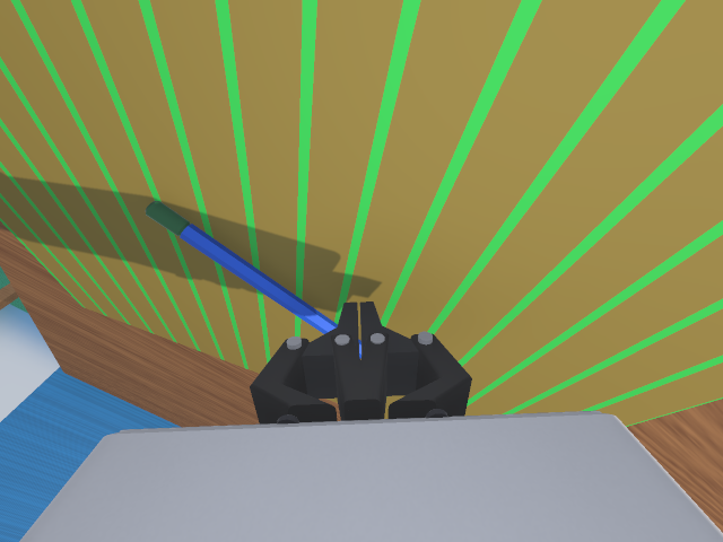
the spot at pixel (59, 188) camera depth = 13.0 centimetres
